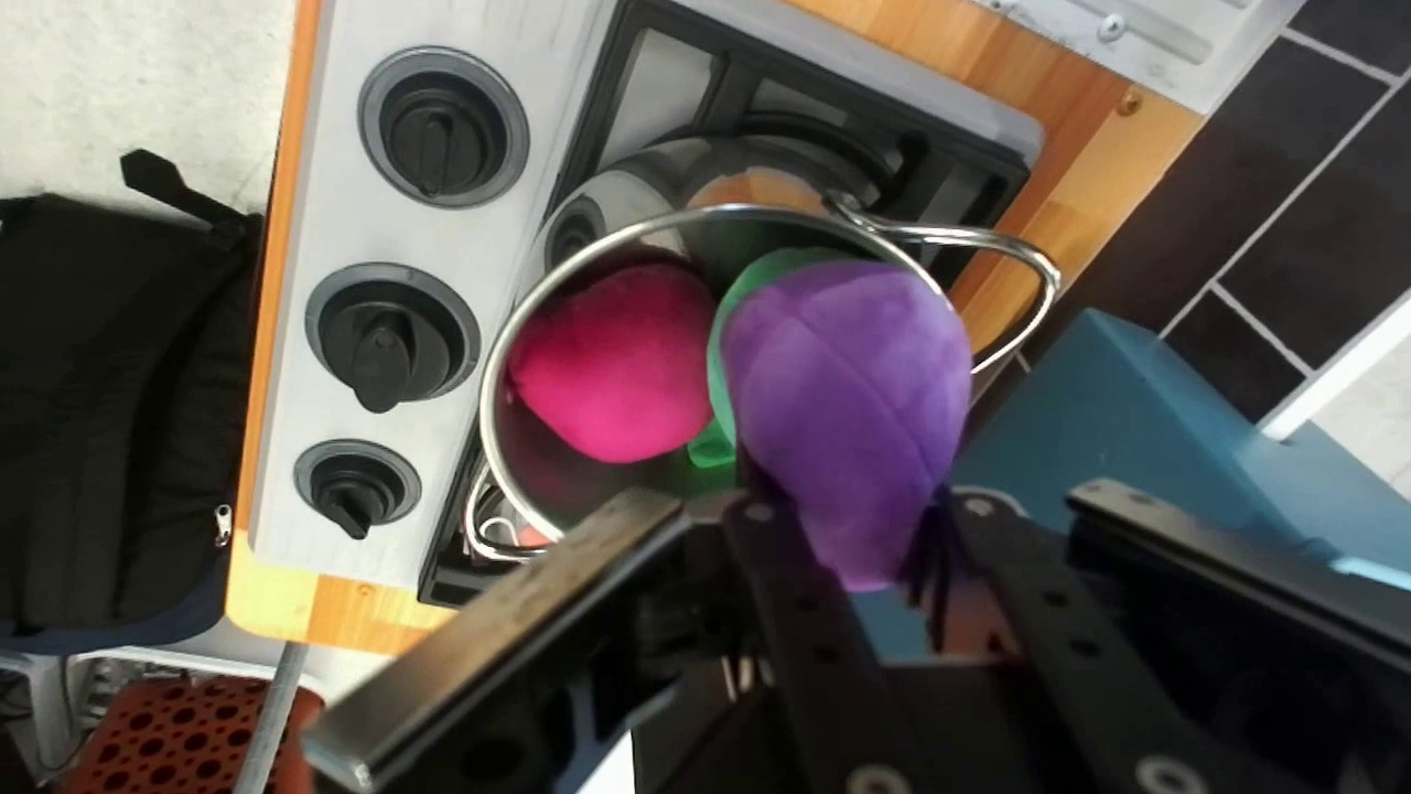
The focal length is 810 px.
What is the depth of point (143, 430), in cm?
73.6
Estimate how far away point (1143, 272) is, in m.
0.280
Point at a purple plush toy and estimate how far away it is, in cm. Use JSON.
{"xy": [844, 386], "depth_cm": 13.3}
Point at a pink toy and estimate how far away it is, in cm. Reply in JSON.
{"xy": [616, 364], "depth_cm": 22.8}
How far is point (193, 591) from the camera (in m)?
0.768
